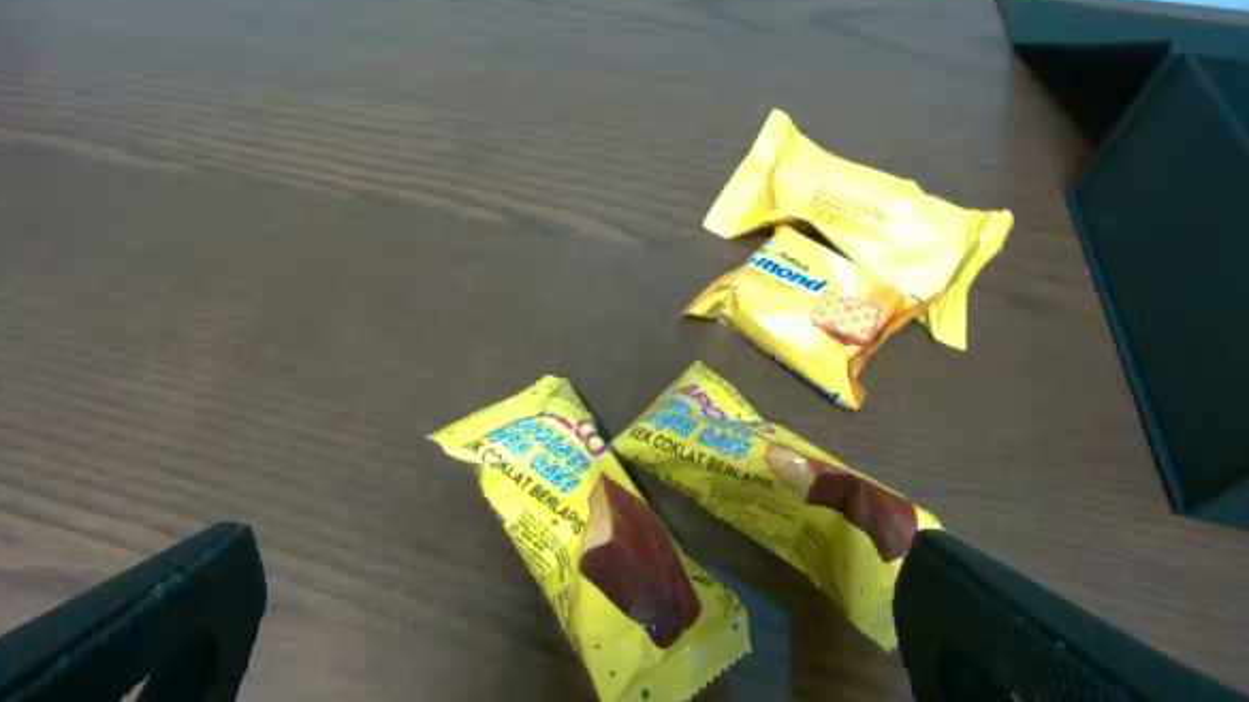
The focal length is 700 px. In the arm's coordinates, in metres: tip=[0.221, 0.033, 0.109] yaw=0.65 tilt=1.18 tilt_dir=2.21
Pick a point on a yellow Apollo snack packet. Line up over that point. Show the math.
Yellow Apollo snack packet: at (919, 240)
Going straight down, the gripper lands: below the image
Gap right in the image ≈ 0.143 m
Gap up in the image ≈ 0.171 m
Image right, in the arm's axes = (cos(yaw), sin(yaw)) = (cos(0.65), sin(0.65)) = (0.796, 0.605)
Image up, in the arm's axes = (-sin(yaw), cos(yaw)) = (-0.605, 0.796)
Move = gap right × image right + gap up × image up = 0.143 × (0.796, 0.605) + 0.171 × (-0.605, 0.796) = (0.010, 0.223) m
Goal = tip + move = (0.221, 0.033) + (0.010, 0.223) = (0.231, 0.256) m
Length of the move = √(0.010² + 0.223²) = 0.223 m
Lined up before moving (within 0.02 m)? 0.223 ≥ 0.02, so no
